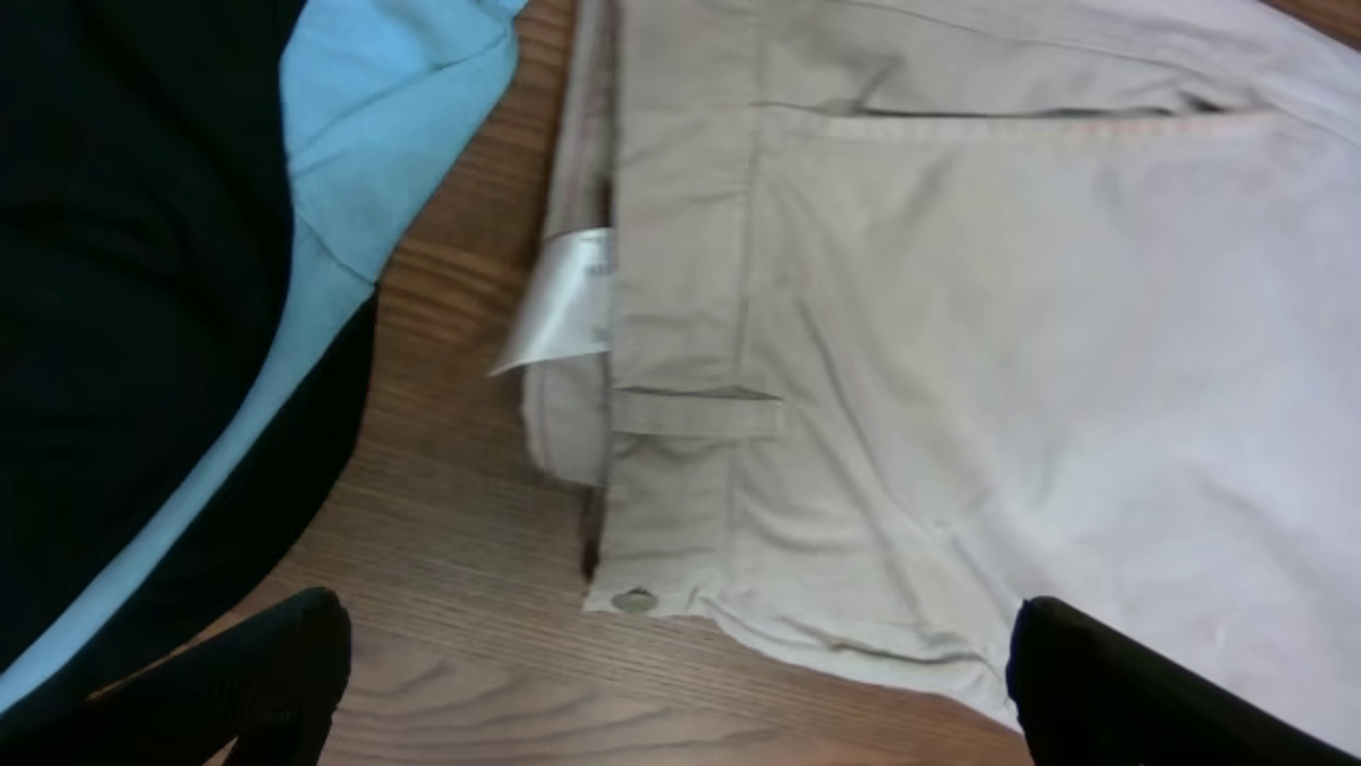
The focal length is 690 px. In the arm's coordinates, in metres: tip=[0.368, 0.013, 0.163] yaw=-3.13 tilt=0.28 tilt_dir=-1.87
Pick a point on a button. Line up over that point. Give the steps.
Button: at (634, 603)
Where the gripper would land: (643, 391)
Gap right in the picture ~ -0.003 m
Gap up in the picture ~ -0.086 m
Picture right, in the arm's axes = (cos(yaw), sin(yaw)) = (cos(-3.13), sin(-3.13)) = (-1.000, -0.012)
Picture up, in the arm's axes = (-sin(yaw), cos(yaw)) = (0.012, -1.000)
Move = gap right * picture right + gap up * picture up = -0.003 * (-1.000, -0.012) + (-0.086) * (0.012, -1.000) = (0.002, 0.086) m
Target = tip + move = (0.368, 0.013) + (0.002, 0.086) = (0.370, 0.099) m
Distance to move = sqrt(0.002**2 + 0.086**2) = 0.086 m
Lined up before the move (within 0.02 m)? 0.086 >= 0.02, so no
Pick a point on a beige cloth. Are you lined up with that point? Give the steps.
Beige cloth: at (985, 375)
Where the gripper would land: (643, 391)
Gap right in the picture ~ 0.137 m
Gap up in the picture ~ 0.004 m
Picture right, in the arm's axes = (cos(yaw), sin(yaw)) = (cos(-3.13), sin(-3.13)) = (-1.000, -0.012)
Picture up, in the arm's axes = (-sin(yaw), cos(yaw)) = (0.012, -1.000)
Move = gap right * picture right + gap up * picture up = 0.137 * (-1.000, -0.012) + 0.004 * (0.012, -1.000) = (-0.137, -0.006) m
Target = tip + move = (0.368, 0.013) + (-0.137, -0.006) = (0.231, 0.007) m
Distance to move = sqrt((-0.137)**2 + (-0.006)**2) = 0.137 m
Lined up (within 0.02 m)? 0.137 >= 0.02, so no
